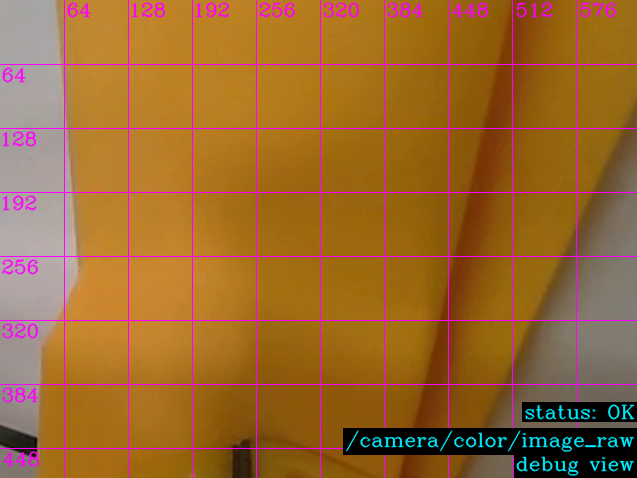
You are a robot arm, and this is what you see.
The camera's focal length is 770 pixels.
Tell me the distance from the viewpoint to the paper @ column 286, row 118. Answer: Somewhere near 7.9 cm.
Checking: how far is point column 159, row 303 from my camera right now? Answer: Looks like 9.5 cm.
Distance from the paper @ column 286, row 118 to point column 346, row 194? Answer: roughly 1.0 cm
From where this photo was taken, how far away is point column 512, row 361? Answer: 7.6 cm from the camera.
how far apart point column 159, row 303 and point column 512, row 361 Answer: approx 4.2 cm
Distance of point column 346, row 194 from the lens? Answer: Looks like 7.9 cm.
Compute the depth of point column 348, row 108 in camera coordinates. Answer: About 7.6 cm from the camera.
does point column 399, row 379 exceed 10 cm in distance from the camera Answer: no
